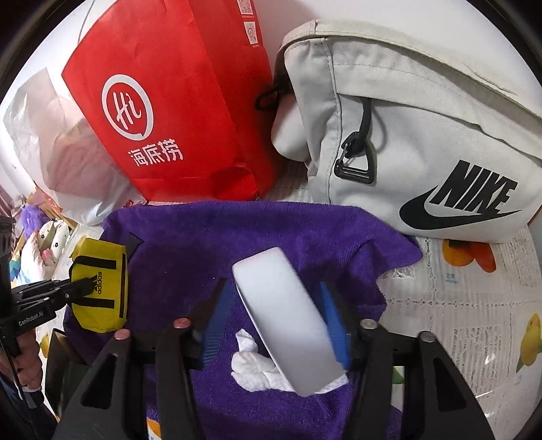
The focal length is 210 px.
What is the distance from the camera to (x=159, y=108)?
14.3cm

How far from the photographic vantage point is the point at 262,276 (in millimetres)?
122

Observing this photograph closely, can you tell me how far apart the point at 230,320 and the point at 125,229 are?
20.8 centimetres

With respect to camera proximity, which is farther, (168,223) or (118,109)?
(168,223)

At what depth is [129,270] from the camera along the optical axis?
0.720ft

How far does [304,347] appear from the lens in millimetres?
87

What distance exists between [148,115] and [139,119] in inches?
0.67

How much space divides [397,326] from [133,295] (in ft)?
0.90

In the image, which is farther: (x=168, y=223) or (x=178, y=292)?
(x=168, y=223)

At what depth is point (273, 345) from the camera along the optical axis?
3.49 inches

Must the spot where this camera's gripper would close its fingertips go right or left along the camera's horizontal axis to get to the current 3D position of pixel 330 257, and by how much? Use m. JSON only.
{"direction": "right", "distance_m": 0.043}

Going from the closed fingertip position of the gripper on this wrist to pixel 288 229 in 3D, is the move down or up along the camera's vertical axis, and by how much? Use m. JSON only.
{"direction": "up", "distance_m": 0.037}

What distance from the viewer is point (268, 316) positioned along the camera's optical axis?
0.10 meters

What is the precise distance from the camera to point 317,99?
0.445ft

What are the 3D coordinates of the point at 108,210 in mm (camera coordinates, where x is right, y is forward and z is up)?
(-285, 270, 35)

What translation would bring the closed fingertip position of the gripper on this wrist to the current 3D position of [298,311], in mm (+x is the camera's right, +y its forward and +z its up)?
(11, -30, -4)

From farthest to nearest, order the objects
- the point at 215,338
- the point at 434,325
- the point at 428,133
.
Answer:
1. the point at 434,325
2. the point at 428,133
3. the point at 215,338

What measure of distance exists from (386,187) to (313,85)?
0.312ft

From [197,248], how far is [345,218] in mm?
154

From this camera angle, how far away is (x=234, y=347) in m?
0.15

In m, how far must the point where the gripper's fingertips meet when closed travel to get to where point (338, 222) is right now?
0.08

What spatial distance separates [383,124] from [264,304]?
0.14 m

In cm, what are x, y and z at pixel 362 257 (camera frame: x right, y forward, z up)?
(6.4, 14.2, -2.0)

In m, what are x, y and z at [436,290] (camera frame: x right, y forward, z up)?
(0.147, 0.143, -0.055)

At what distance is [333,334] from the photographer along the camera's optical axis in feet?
0.27

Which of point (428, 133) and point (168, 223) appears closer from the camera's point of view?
point (428, 133)

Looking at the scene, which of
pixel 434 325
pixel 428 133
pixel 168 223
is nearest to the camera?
pixel 428 133
